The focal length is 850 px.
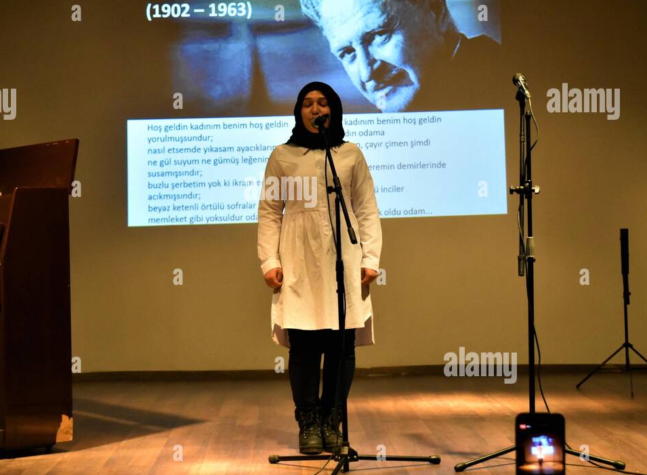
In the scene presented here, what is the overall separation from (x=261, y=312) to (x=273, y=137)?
1.32 m

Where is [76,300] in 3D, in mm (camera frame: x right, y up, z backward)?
(-1870, -475, -6318)

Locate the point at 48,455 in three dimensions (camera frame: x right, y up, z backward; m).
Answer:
(-1.28, -1.01, -3.88)

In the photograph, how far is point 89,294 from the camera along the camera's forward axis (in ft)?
20.8

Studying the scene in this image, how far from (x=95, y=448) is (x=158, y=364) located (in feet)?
7.65

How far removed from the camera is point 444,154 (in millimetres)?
6293

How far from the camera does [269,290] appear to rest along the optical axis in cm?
639

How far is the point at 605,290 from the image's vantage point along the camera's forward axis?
6.46 meters

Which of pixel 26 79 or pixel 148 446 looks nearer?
pixel 148 446

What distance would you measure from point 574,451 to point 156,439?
198 cm

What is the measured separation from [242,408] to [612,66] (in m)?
3.80

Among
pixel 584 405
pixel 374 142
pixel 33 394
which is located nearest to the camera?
pixel 33 394

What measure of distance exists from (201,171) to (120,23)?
1.31 meters

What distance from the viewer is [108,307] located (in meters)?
6.33

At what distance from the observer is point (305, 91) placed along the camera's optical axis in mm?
3764

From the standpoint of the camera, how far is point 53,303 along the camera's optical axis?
396cm

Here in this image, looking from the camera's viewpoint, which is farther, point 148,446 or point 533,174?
point 533,174

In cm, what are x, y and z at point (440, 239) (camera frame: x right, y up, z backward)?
(87, -1, -640)

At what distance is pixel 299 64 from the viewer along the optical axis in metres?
6.33

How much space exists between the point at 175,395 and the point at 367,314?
91.3 inches

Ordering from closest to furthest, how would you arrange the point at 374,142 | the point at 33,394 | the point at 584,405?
the point at 33,394 → the point at 584,405 → the point at 374,142

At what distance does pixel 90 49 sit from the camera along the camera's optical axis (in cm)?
632
